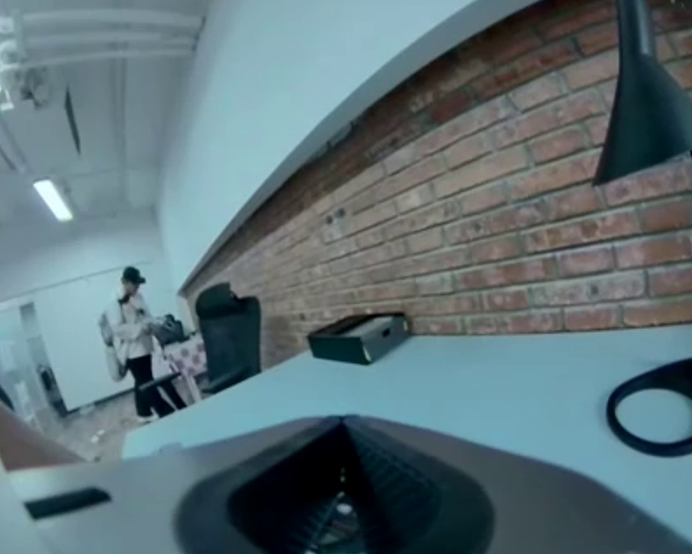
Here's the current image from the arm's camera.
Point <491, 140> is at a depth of 0.49 m.
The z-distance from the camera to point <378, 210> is 0.76 m.
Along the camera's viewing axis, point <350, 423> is 0.10 m out.
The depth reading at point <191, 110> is 1.51 m.
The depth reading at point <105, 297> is 3.29 m.
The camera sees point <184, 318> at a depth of 3.91 m.
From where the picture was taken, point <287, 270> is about 1.24 m away.
